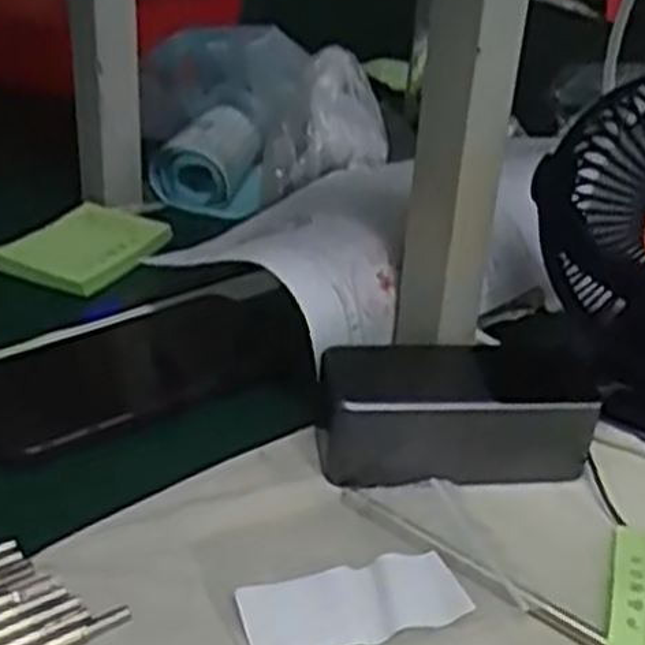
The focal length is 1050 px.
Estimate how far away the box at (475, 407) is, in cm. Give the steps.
Endpoints: (318, 416), (600, 409)
Physical size ≈ 13.9 cm
Size in the image = √((600 − 318)² + (416 − 409)²) = 282 px
Depth = focal length × physical size / size in the image = 1050 × 13.9 / 282 = 51.8 cm
